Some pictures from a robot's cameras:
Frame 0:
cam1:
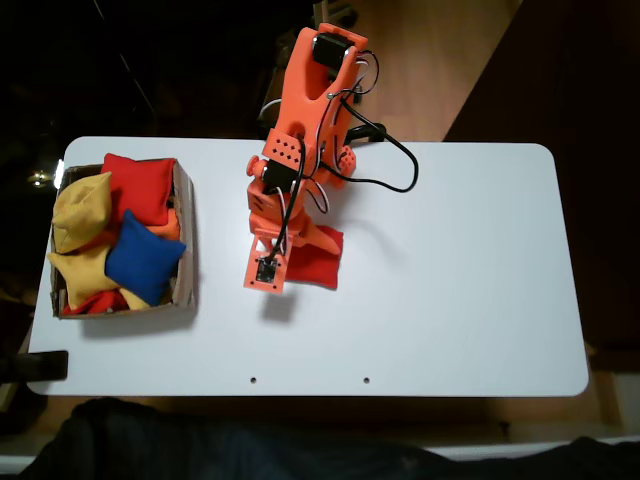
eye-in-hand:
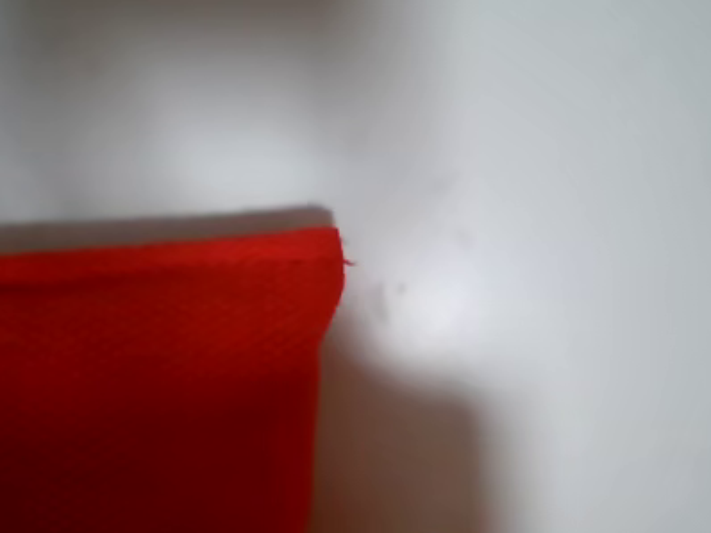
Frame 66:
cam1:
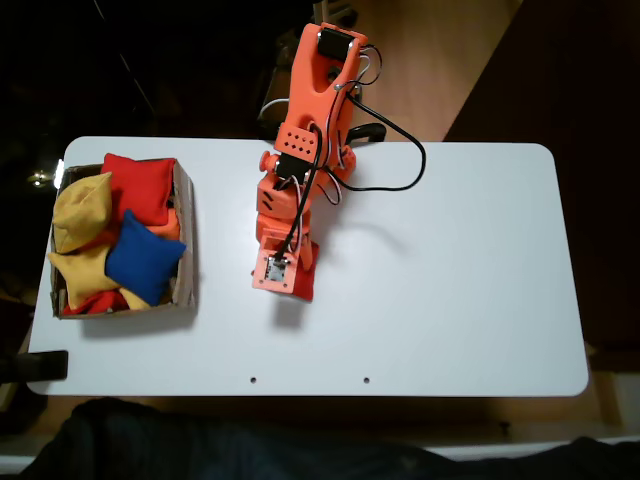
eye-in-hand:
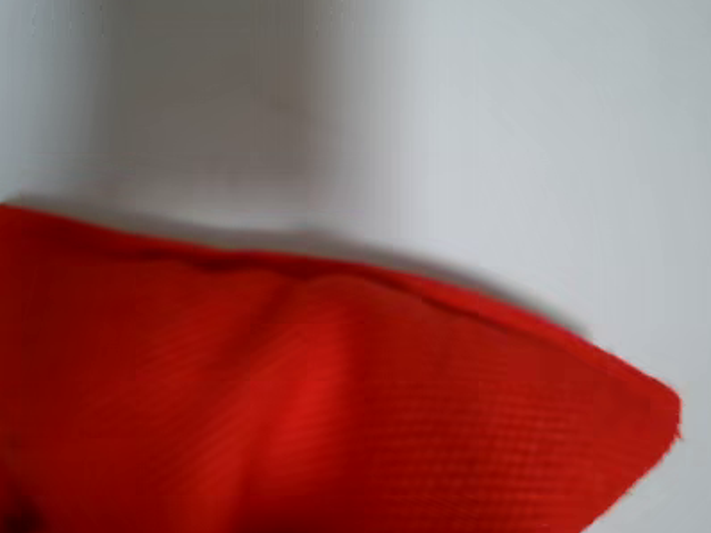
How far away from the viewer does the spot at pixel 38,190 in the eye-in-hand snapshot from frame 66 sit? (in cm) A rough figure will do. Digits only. 14
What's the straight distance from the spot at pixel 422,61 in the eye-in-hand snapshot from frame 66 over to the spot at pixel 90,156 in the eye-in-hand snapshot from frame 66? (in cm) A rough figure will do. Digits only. 8
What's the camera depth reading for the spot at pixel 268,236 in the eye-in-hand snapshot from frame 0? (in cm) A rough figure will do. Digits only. 14
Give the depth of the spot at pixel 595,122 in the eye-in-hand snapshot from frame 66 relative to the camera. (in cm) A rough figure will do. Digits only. 15
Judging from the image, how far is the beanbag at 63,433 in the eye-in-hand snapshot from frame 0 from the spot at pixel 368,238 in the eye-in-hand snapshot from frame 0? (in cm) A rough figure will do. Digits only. 8
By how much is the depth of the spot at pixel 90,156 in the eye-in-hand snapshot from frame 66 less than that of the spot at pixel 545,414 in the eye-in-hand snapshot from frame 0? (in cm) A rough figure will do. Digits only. 2
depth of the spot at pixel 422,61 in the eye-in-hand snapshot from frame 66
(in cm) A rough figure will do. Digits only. 14
